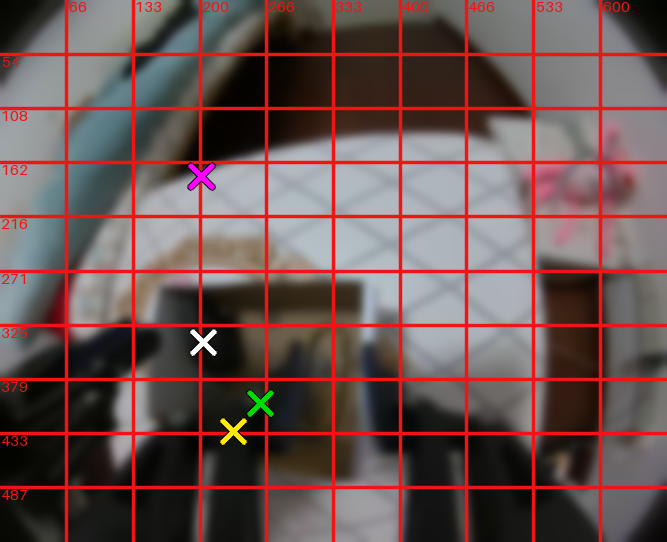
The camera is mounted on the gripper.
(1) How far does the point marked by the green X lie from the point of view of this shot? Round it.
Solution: ~8 cm
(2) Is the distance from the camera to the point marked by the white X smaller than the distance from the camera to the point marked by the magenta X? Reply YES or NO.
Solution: YES
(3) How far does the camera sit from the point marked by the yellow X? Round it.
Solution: ~6 cm
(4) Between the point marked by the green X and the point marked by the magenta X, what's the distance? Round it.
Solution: ~34 cm
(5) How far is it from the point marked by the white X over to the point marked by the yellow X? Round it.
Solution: ~14 cm
